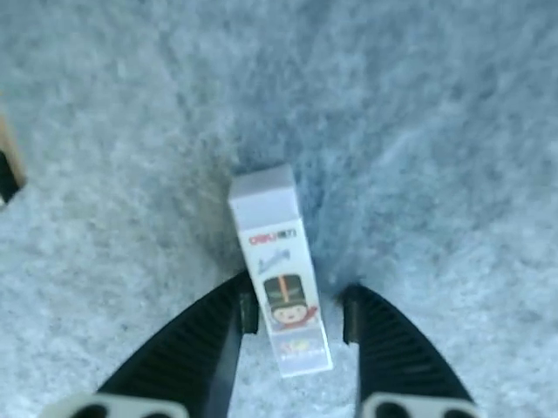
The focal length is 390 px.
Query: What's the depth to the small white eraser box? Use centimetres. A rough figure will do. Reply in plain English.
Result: 10 cm from the camera.
